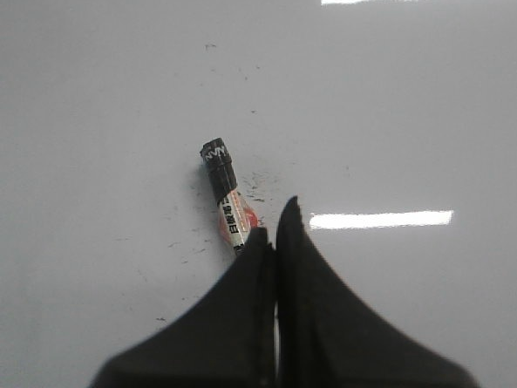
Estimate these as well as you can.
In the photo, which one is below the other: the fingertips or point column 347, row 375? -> point column 347, row 375
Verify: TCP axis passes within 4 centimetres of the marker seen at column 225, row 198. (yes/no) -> no
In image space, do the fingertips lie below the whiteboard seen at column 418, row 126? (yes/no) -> yes
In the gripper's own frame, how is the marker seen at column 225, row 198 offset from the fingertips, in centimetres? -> 3.6 to the left / 6.3 down / 18.6 forward
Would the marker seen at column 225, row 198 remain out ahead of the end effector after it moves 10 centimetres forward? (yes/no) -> yes
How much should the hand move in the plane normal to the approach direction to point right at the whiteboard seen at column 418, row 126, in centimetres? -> 11.6 to the right / 2.4 down
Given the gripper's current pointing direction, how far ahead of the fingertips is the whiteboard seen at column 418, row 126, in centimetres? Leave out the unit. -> 23.6
